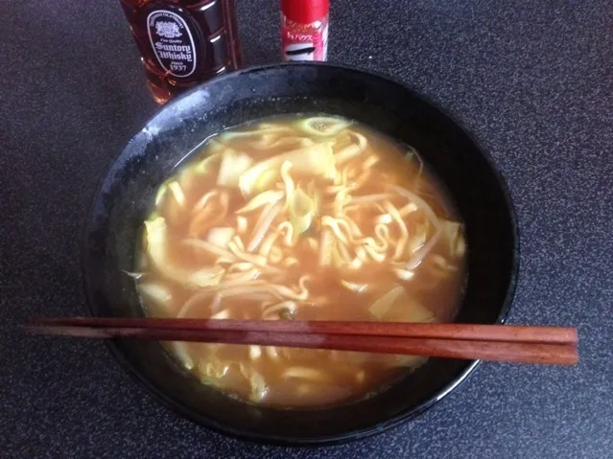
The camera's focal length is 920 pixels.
How distant is the pair of chopsticks at x=340, y=336 from the cabbage slice at x=298, y=163 (m)?

I'd say 0.124 m.

What is the true length of the pair of chopsticks, not its size in pixels (m)?

Maybe 0.214 m.

How wide must the gripper open to fit around the bowl rim (m)?

Looks like 0.160 m.

What size is the cabbage slice at x=298, y=163 along its longest edge (m)?

Estimated 0.049 m.

Which is the more distant of the bowl rim and the cabbage slice at x=298, y=163?

The cabbage slice is the more distant one.

How far off is the pair of chopsticks from whoever took this picture (m)?

Roughly 0.364 m.

